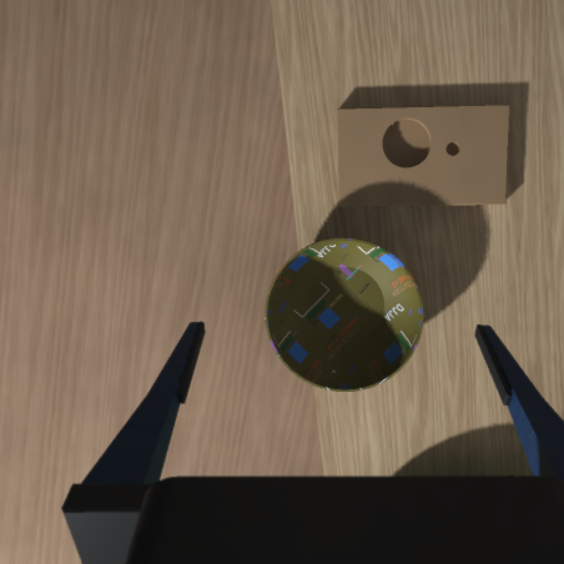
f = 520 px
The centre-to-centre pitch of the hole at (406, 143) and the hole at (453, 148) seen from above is 2.6 centimetres.
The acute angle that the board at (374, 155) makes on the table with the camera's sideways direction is 2°.
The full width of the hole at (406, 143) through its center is 2.7 centimetres.
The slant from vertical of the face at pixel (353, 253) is 52°.
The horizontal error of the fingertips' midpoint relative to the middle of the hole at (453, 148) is 8.2 centimetres.
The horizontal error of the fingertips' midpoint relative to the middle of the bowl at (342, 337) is 3.2 centimetres.
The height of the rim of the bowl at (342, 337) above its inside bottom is 2.7 centimetres.
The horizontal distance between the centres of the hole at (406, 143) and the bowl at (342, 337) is 10.1 centimetres.
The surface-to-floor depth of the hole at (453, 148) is 0.3 centimetres.
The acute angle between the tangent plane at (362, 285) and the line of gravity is 90°.
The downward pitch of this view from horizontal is 75°.
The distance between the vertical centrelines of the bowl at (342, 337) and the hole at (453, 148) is 11.0 centimetres.
